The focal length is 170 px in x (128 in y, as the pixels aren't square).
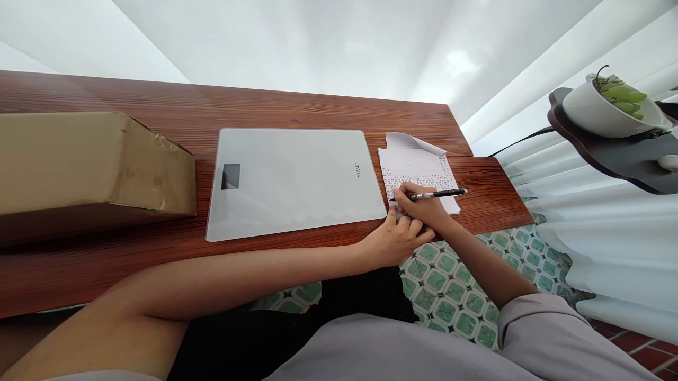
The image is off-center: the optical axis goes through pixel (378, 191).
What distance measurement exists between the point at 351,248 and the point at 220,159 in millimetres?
288

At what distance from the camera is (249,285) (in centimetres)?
19.2

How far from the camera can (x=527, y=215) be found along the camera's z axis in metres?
0.40

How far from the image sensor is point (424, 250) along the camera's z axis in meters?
0.81

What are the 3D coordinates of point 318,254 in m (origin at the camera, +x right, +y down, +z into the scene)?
(-0.081, 0.113, 0.225)

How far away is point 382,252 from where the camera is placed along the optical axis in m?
0.25

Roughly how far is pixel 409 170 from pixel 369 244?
0.22 m

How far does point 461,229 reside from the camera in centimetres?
29.1

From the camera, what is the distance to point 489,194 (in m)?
0.40

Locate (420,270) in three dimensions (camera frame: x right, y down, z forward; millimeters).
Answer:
(197, 485, 773)

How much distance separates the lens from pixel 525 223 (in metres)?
0.40

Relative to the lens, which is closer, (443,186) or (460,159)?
(443,186)

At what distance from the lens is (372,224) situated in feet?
1.01

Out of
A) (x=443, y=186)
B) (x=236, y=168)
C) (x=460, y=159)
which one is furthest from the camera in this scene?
(x=460, y=159)

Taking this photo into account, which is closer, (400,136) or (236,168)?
(236,168)

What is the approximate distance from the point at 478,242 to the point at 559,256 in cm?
121.9

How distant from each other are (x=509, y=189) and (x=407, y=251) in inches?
13.99

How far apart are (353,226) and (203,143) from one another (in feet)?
1.12

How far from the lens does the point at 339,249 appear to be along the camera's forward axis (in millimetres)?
240

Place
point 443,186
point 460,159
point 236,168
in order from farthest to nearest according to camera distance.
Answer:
point 460,159
point 443,186
point 236,168

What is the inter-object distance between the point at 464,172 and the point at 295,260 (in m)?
0.42

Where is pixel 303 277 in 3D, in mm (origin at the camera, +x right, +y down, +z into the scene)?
(-94, 144, 210)

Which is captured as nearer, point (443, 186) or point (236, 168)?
point (236, 168)
